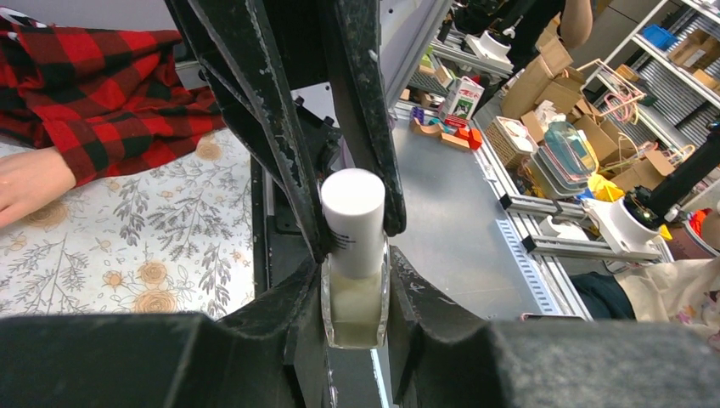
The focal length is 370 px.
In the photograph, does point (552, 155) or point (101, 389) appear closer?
point (101, 389)

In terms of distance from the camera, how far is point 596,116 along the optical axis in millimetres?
3281

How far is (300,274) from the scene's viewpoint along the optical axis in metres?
0.109

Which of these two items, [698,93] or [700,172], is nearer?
[700,172]

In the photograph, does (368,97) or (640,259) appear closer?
(368,97)

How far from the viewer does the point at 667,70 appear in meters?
3.483

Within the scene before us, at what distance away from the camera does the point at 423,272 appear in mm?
584

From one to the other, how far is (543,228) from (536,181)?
186.1 cm

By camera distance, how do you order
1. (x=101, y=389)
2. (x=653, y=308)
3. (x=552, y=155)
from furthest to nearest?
(x=552, y=155), (x=653, y=308), (x=101, y=389)

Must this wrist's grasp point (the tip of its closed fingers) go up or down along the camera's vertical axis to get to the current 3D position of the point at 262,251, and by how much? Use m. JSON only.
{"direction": "down", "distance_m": 0.040}

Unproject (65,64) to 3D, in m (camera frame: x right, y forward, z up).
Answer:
(-0.384, 0.469, 0.187)

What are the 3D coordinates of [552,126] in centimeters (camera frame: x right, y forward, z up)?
(132.4, 251.9, 56.7)

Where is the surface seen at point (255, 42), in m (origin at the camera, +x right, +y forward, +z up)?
(-0.025, 0.086, 0.039)

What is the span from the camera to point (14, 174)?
0.387 m

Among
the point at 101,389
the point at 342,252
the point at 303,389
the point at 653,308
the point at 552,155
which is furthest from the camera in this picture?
the point at 552,155

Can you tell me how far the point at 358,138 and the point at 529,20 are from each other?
1.511 metres

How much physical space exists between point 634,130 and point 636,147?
0.519 meters

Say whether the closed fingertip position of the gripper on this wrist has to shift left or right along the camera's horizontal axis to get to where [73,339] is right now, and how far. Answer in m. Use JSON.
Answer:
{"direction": "left", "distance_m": 0.024}

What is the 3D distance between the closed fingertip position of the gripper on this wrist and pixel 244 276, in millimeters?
352

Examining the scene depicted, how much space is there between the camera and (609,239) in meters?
0.828

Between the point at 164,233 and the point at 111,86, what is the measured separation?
9.35 inches

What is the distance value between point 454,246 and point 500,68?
94.4 cm

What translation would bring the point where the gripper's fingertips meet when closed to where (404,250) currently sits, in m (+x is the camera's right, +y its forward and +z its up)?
(0.072, 0.448, -0.050)

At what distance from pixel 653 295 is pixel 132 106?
1.061 metres

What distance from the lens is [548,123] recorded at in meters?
2.789

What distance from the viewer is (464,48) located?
1361 mm

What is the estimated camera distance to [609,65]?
387.5cm
